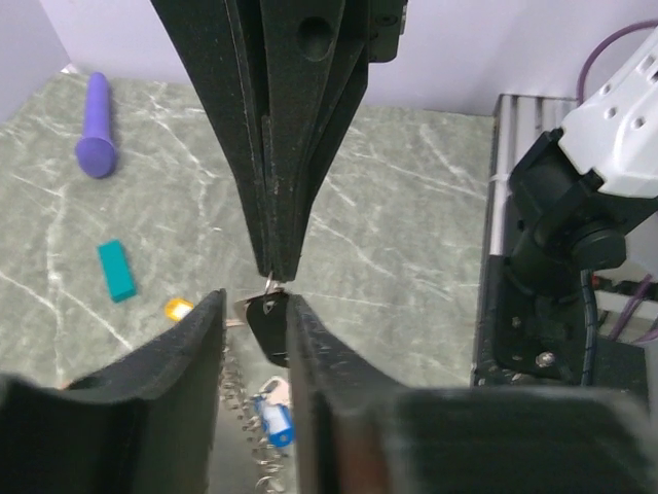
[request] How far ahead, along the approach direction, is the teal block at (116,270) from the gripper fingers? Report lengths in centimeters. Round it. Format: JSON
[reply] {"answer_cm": 20}
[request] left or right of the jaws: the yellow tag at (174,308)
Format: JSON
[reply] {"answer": "left"}
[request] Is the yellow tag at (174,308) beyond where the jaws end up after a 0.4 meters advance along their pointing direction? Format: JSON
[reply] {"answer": false}
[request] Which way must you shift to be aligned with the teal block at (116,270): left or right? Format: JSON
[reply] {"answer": "left"}
